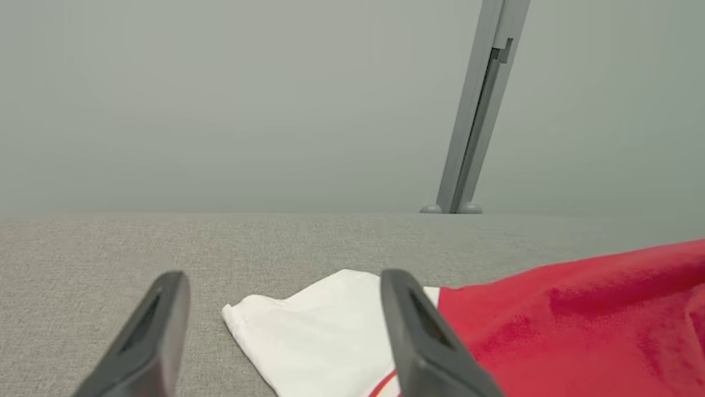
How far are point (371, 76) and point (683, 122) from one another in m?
0.524

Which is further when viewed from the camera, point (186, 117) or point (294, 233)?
point (186, 117)

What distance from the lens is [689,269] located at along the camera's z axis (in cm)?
28.5

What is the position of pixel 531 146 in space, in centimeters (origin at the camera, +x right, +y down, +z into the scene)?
(28.7, -8.1, 82.6)

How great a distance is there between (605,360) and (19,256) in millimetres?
427

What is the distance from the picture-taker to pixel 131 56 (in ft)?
2.136

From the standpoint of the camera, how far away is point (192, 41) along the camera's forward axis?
658 mm

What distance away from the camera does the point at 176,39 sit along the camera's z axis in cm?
65.3

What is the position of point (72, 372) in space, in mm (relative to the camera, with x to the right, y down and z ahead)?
(-164, 102, 257)

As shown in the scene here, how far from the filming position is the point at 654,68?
0.796 meters

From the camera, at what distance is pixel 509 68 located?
2.495ft

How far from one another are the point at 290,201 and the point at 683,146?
2.174ft

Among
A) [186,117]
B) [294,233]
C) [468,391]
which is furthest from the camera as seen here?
[186,117]

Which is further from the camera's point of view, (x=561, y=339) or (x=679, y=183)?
(x=679, y=183)

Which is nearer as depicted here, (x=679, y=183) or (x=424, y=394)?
(x=424, y=394)

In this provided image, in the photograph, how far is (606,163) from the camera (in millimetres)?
861

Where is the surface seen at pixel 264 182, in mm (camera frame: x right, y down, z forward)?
(-141, -25, 767)

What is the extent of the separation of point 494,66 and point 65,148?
0.650 metres

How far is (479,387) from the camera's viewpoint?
7.5 cm

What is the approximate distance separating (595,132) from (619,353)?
63.4 cm

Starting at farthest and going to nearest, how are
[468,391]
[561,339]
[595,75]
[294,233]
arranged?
[595,75], [294,233], [561,339], [468,391]

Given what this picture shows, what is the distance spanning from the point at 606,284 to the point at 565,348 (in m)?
0.046

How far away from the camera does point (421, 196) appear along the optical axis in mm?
828
